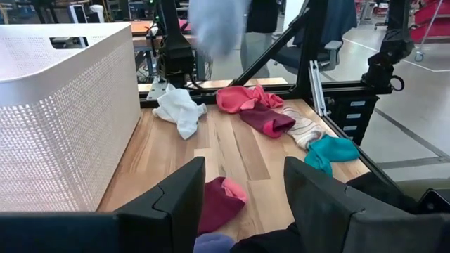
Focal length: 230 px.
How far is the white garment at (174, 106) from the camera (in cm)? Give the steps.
Actual span ≈ 11.4 cm
Opposite edges: (161, 95), (197, 124)
Span in the image = sqrt((197 - 161)^2 + (124 - 95)^2) = 46 px
Distance = focal length * actual span / span in the image = 230 * 11.4 / 46 = 57.0 cm
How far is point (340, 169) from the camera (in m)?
0.410
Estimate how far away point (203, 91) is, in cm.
66.8
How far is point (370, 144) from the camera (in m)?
2.029
